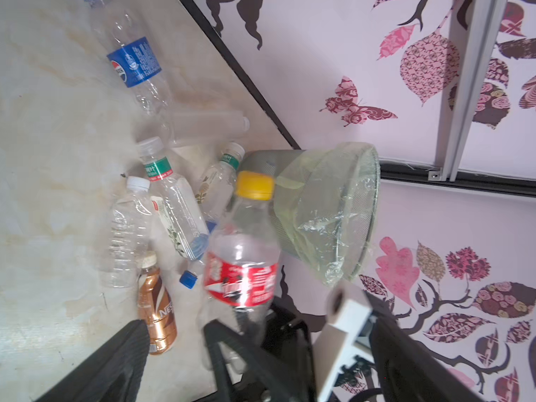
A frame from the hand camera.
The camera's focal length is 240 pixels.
Measure the straight-line distance from the brown Nescafe bottle @ <154, 303> to the yellow cap @ <255, 186>. In m, please. Format: JSON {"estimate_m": 0.329}
Depth estimate for the red-labelled Coke bottle @ <243, 250>, please. In m, please. Format: JSON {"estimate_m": 0.177}
Estimate how far from the lens the yellow cap @ <255, 186> is. In m, please. Format: JSON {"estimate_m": 0.184}
The length of the yellow cap @ <255, 186> is what (m)? Format: JSON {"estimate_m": 0.030}
What is the longest dimension of the brown Nescafe bottle @ <154, 303> (m)? Format: JSON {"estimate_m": 0.155}
How far away does the brown Nescafe bottle @ <154, 303> sit from the point where this was shot (m)? Format: JSON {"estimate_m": 0.401}
